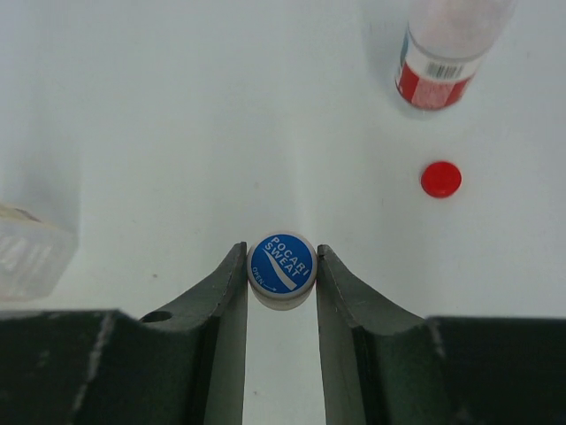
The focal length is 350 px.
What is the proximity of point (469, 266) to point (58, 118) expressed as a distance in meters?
0.46

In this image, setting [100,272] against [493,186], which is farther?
[100,272]

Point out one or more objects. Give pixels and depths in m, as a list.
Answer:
- blue cap (281, 261): 0.133 m

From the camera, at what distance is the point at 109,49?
1.322 ft

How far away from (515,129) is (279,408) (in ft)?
1.04

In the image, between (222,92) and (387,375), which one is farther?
(222,92)

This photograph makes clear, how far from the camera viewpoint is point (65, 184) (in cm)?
37.7

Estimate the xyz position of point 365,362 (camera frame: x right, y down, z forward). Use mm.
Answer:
(14, 26, 61)

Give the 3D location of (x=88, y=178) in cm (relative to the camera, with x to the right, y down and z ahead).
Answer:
(-21.5, -4.0, 37.3)

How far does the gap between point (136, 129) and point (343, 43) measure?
0.775 feet

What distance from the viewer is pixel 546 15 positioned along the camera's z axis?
31.7 centimetres

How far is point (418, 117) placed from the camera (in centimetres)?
31.9

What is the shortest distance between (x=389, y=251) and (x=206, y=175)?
0.622 feet

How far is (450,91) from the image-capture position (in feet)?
0.88

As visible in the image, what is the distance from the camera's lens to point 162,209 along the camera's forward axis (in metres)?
0.35

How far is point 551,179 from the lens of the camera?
0.947 ft

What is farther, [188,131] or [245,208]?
[188,131]

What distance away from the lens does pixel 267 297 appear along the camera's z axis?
5.07 inches
